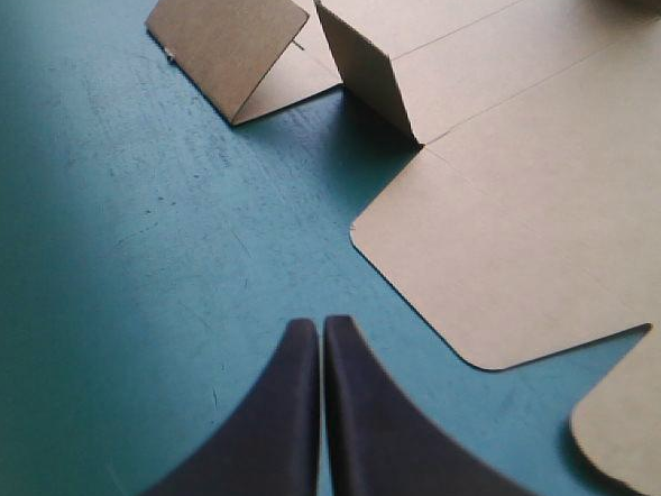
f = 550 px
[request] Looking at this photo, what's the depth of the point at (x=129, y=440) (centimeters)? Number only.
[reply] 26.7
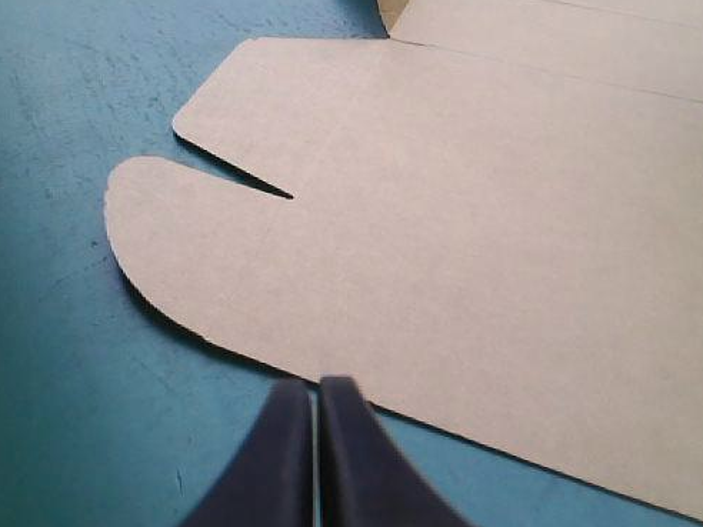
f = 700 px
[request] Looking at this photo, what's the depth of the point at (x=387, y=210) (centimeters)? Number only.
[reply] 38.4
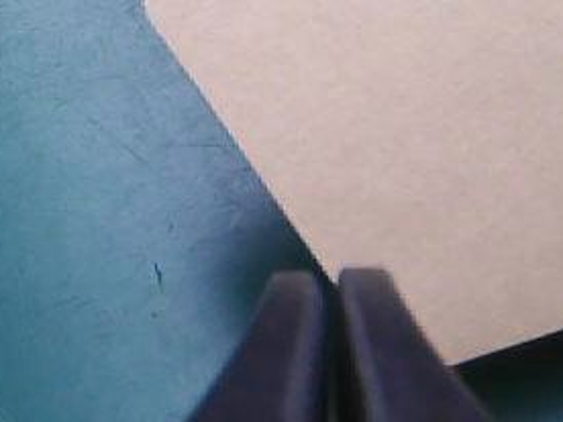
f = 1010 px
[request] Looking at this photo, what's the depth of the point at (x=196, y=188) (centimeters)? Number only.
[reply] 31.6
